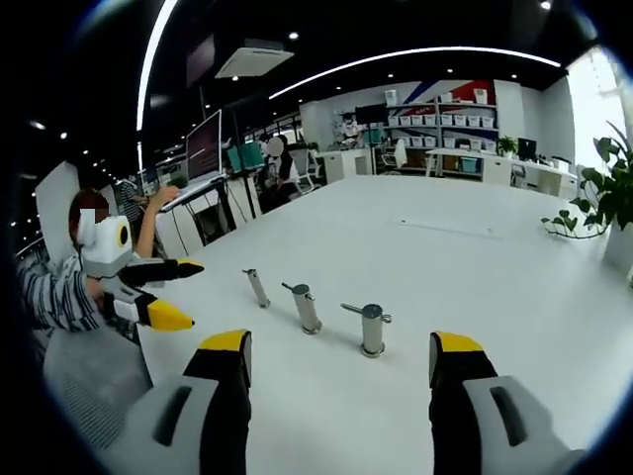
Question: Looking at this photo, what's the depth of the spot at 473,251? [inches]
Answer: approximately 13.2 inches

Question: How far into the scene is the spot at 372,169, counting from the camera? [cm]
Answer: approximately 384.8 centimetres

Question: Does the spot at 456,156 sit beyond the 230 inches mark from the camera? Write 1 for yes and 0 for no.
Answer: 0

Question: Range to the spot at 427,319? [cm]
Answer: approximately 22.9 centimetres

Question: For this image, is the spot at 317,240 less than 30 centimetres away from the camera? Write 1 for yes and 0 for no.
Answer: 0

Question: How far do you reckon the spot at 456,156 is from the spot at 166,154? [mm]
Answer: approximately 7086 millimetres

